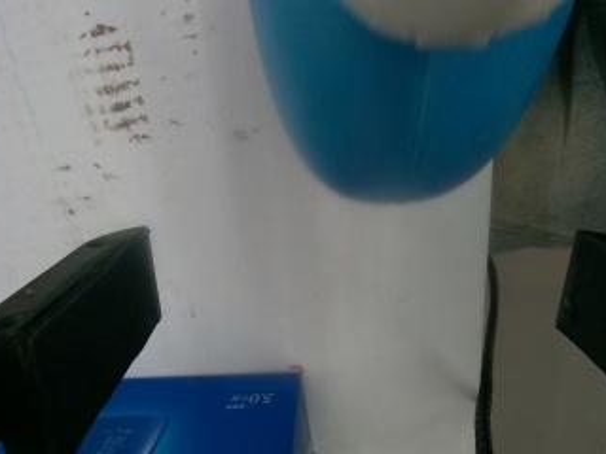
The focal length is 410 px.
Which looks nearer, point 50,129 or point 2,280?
point 50,129

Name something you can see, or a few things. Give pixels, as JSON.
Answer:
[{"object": "rounded blue bottle", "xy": [402, 104]}]

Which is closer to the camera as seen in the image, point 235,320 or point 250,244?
point 250,244

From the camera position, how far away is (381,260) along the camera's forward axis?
294mm

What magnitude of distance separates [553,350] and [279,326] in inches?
42.09

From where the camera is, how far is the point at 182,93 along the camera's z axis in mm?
263

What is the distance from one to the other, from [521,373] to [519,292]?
26.1 centimetres

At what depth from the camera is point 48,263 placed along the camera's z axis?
1.027ft

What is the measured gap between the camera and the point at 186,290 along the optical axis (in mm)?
313

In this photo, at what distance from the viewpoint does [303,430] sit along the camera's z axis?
32.1 centimetres

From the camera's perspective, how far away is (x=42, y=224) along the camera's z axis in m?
0.302

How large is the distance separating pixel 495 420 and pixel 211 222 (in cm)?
122.8

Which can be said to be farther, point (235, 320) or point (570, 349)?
point (570, 349)

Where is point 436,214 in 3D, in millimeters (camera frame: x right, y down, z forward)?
(92, -8, 279)

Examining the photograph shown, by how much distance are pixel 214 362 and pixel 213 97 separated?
0.205m

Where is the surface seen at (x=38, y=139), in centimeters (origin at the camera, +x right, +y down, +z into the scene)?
(-17.7, -5.9, 27.9)

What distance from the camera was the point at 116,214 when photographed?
295 mm

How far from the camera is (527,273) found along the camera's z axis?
1.011 m
